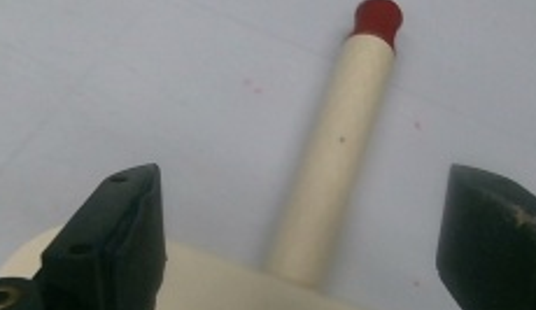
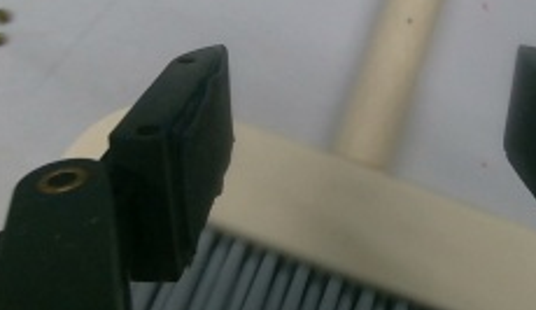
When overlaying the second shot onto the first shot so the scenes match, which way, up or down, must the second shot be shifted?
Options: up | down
down
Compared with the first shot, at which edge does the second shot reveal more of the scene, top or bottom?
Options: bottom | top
bottom
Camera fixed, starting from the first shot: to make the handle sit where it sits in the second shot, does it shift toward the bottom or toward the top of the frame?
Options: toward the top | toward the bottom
toward the top
